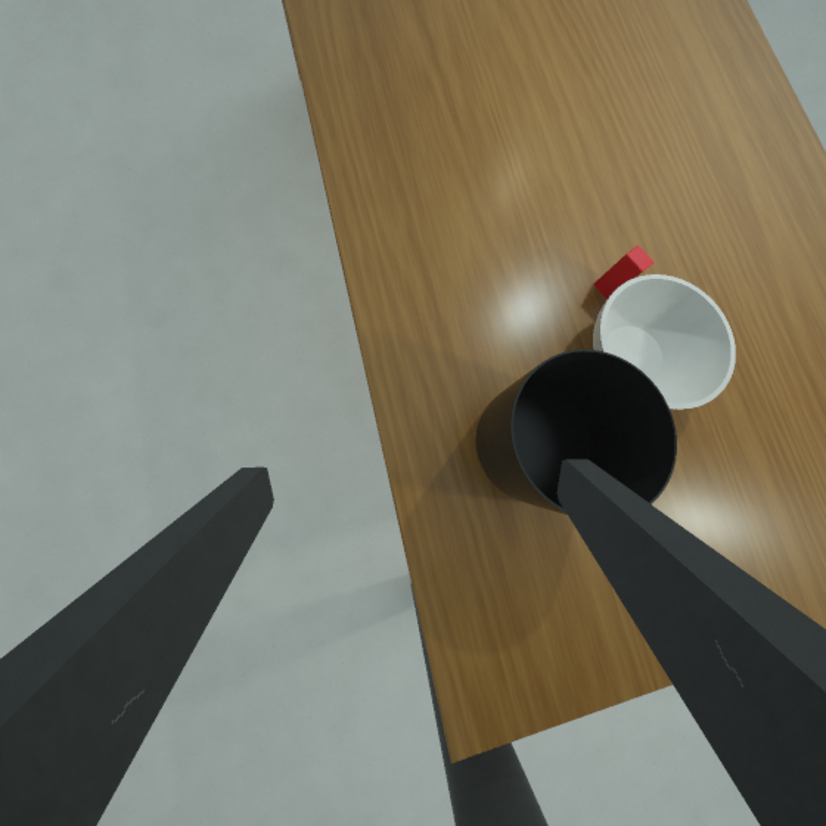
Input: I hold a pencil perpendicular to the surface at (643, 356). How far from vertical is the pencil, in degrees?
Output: 0
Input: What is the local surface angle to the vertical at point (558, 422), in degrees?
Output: 90
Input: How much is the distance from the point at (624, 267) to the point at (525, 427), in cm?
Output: 19.4
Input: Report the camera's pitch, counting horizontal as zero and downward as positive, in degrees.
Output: 79
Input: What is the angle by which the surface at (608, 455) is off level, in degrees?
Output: 88
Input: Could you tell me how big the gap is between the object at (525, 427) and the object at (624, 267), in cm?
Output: 13.1
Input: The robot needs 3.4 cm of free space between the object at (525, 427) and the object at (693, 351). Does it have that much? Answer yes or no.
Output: No
